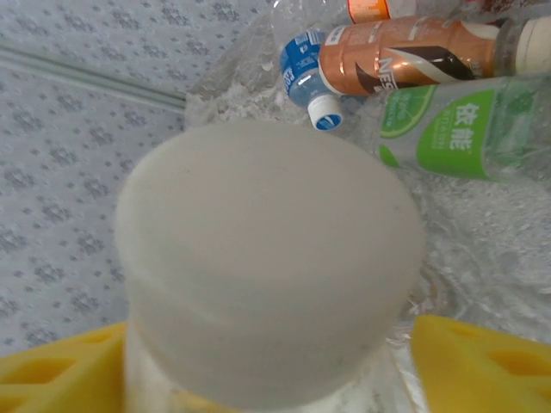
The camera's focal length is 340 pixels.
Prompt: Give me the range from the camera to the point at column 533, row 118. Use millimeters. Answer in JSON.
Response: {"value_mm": 175}

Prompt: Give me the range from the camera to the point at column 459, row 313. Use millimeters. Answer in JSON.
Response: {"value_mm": 236}

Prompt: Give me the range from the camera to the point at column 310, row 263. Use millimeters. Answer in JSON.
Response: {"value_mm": 57}

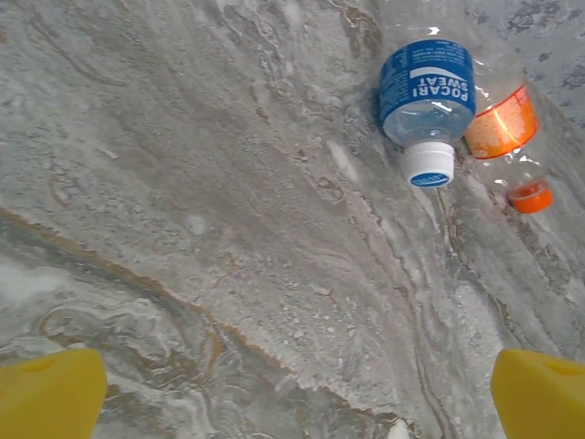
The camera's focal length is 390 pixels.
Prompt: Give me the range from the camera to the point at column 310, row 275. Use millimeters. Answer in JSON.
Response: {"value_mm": 230}

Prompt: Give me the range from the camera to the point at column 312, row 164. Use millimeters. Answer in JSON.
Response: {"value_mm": 250}

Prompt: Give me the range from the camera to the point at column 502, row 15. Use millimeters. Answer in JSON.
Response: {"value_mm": 428}

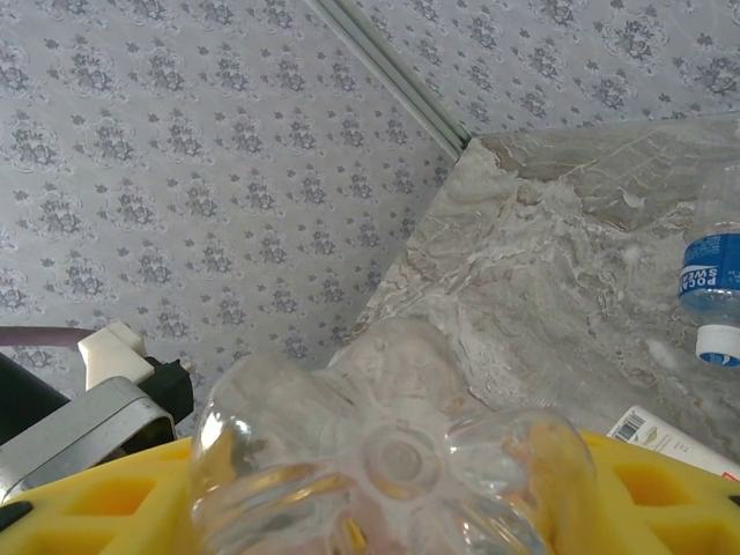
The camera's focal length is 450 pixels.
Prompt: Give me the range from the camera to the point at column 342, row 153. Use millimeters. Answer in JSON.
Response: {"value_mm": 739}

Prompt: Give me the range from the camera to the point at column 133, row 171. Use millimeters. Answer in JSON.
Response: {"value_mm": 599}

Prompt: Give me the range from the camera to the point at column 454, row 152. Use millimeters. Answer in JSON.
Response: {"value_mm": 833}

